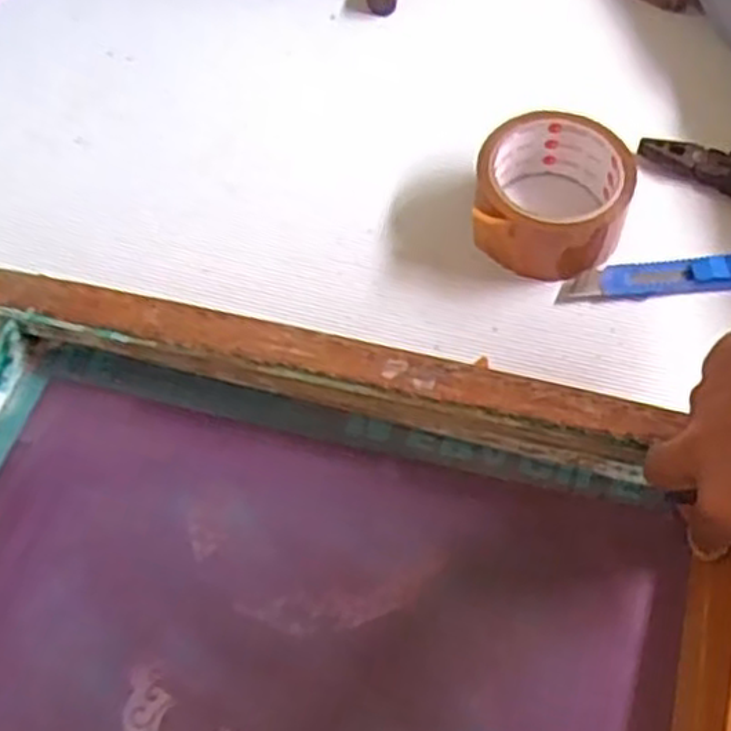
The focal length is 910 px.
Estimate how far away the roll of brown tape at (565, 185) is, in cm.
56.9
